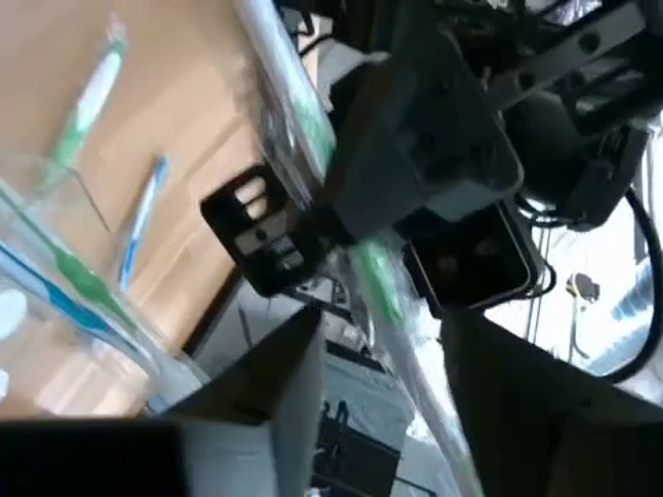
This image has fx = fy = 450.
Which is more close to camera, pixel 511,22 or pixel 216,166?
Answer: pixel 511,22
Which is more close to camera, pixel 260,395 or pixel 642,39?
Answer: pixel 260,395
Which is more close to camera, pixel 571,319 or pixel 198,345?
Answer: pixel 198,345
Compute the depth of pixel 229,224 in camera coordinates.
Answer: 8.4 inches
